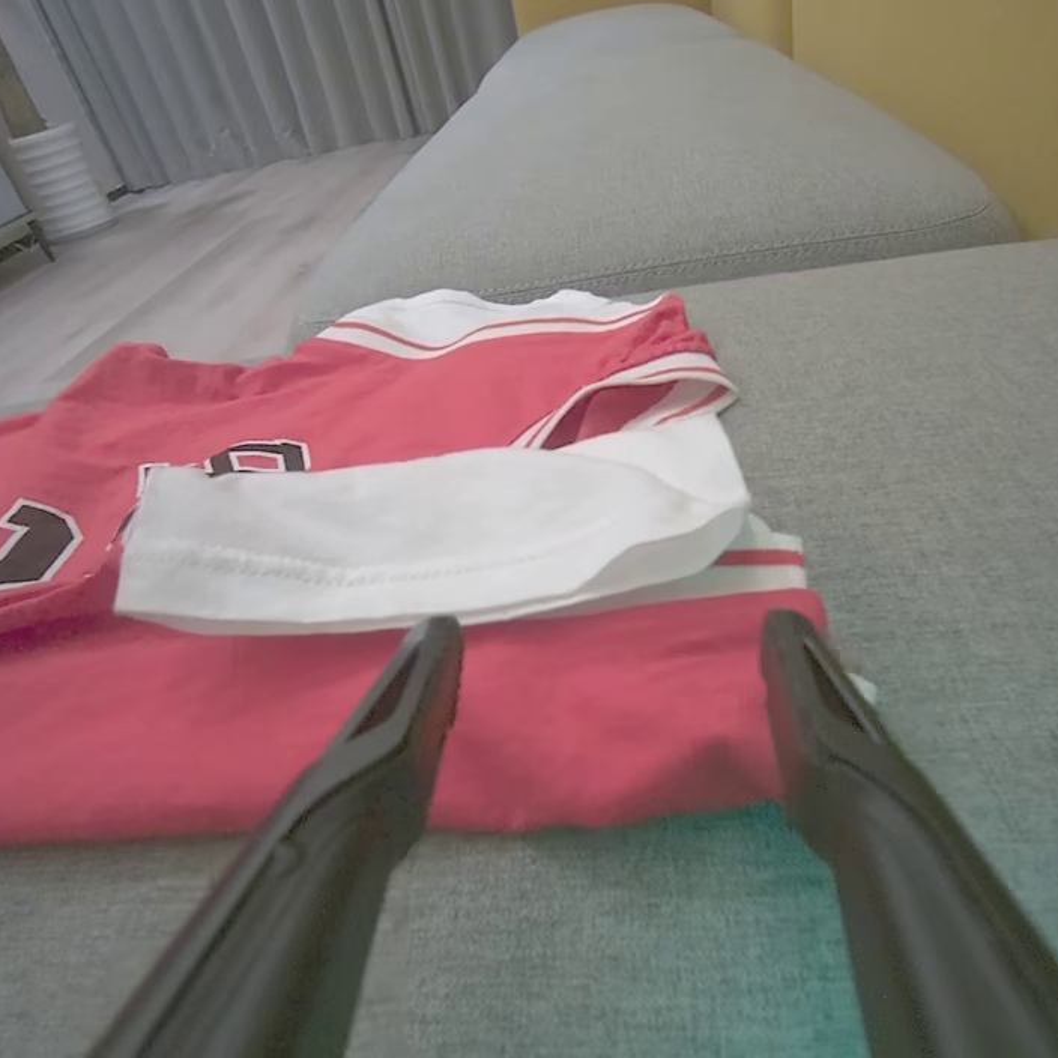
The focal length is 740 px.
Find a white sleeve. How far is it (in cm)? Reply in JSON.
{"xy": [483, 534], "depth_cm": 16.5}
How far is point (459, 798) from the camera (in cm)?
13.9
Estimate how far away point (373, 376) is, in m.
0.285
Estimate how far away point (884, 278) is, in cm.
32.5
